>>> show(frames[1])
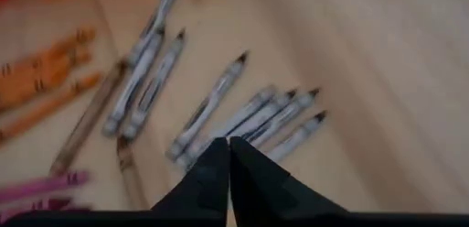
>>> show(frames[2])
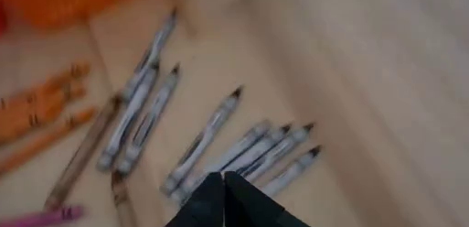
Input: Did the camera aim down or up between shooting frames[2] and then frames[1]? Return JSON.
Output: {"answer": "down"}
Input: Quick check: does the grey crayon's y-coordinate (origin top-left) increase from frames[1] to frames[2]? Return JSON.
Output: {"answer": "yes"}
